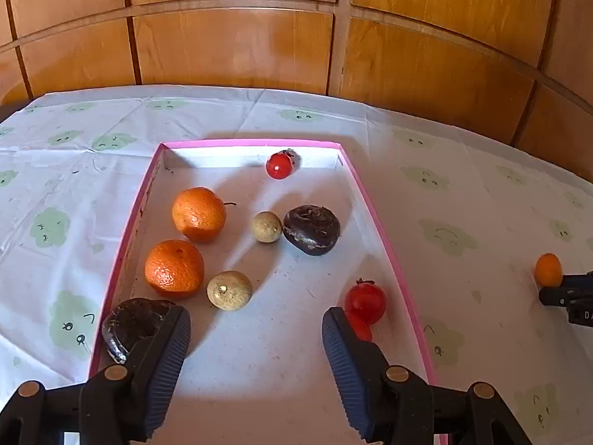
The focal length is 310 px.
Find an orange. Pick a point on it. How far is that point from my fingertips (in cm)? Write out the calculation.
Where the fingertips would meet: at (254, 311), depth ≈ 13.1 cm
Orange: at (197, 210), depth ≈ 21.5 cm
Ahead = object depth − fingertip depth = 21.5 − 13.1 = 8.4 cm
Right of the fingertips ≈ -4.0 cm
Down from the fingertips ≈ -4.9 cm
Total distance = √(ahead² + right² + down²) = √(8.4² + (-4.0)² + (-4.9)²) = 10.5 cm
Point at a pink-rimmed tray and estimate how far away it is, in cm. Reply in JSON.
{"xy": [256, 435], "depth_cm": 14.3}
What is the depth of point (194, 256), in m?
0.191
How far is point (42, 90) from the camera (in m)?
0.587
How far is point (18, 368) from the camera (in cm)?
15.6
